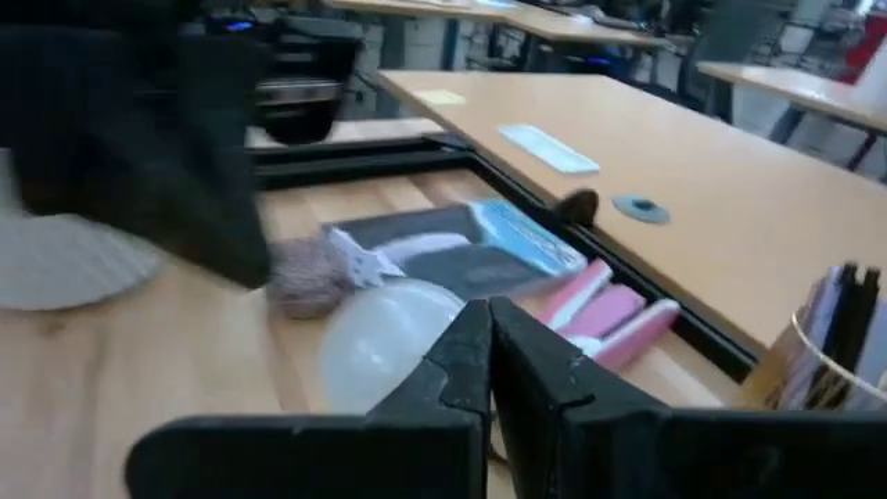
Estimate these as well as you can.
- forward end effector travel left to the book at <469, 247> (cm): 30
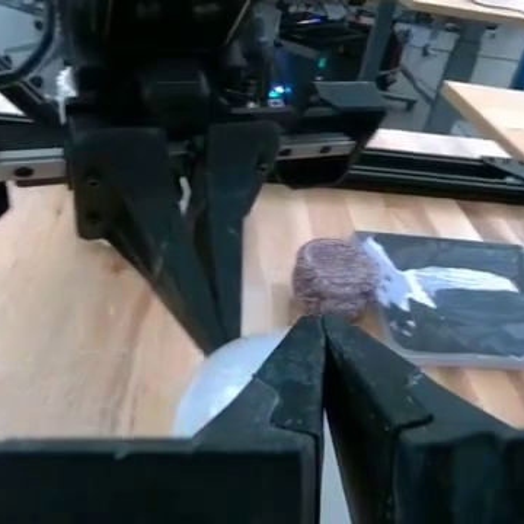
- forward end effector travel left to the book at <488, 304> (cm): 24
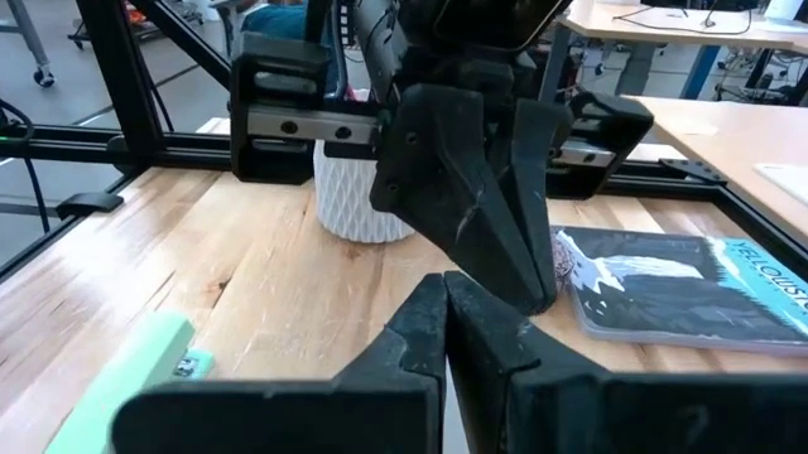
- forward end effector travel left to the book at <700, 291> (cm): 21
